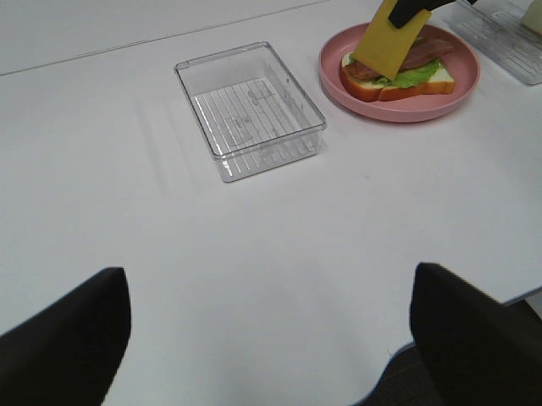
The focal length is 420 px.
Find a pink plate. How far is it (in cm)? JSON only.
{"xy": [461, 63], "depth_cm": 57.0}
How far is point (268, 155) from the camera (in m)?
0.47
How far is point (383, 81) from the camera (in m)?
0.54
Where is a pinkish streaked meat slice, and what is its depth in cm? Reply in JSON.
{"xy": [426, 50], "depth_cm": 56.4}
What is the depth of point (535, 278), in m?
0.38
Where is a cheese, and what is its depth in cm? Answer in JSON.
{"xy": [383, 48], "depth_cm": 52.4}
